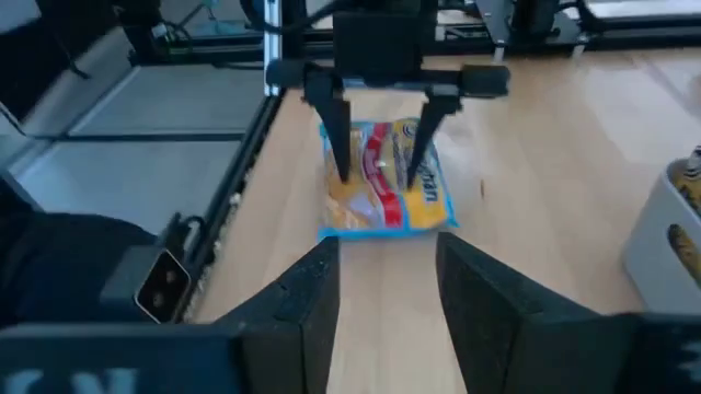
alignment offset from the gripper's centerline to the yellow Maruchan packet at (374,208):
0.9 cm right, 6.0 cm down
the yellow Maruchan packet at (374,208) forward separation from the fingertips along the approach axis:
18.6 cm
